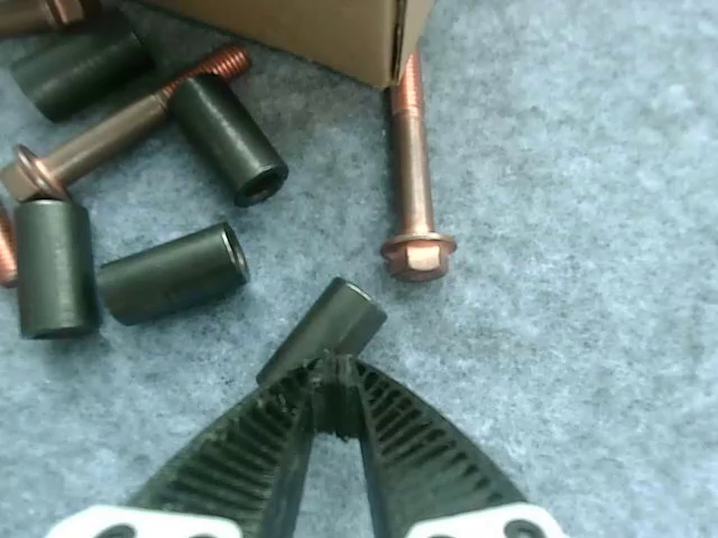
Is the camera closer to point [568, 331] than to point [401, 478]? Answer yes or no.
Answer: no
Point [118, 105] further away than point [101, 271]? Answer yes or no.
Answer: yes
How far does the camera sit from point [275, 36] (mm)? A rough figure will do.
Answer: about 145 millimetres
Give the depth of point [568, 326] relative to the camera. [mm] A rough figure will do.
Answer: about 143 millimetres
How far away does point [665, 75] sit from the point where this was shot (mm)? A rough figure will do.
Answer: about 157 millimetres
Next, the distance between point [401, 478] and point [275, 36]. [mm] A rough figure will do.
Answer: about 122 millimetres
